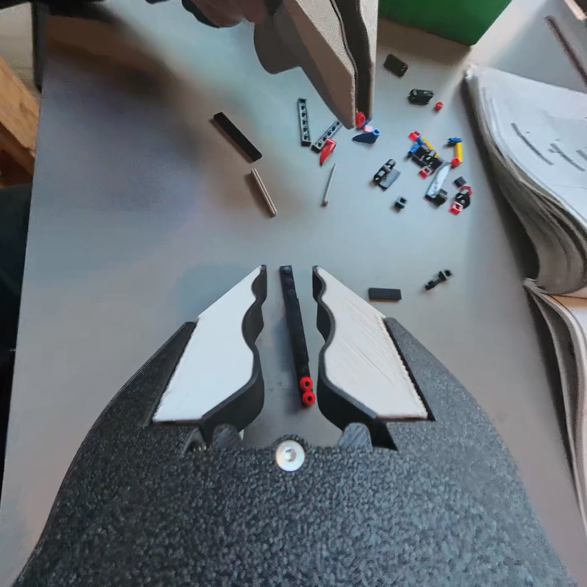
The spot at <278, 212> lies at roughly 184 mm from the camera.
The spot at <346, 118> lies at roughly 146 mm from the camera.
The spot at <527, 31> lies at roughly 338 mm from the camera.
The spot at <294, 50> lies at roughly 126 mm from the camera.
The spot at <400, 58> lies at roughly 265 mm from the camera.
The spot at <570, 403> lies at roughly 176 mm from the camera.
